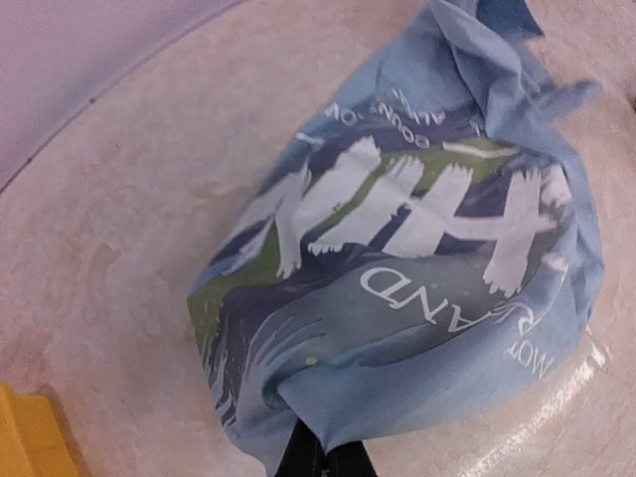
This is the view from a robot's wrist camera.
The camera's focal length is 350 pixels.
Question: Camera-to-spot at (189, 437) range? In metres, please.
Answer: About 0.226 m.

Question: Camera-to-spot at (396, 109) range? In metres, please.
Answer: About 0.272 m.

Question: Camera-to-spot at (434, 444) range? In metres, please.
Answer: About 0.205 m.

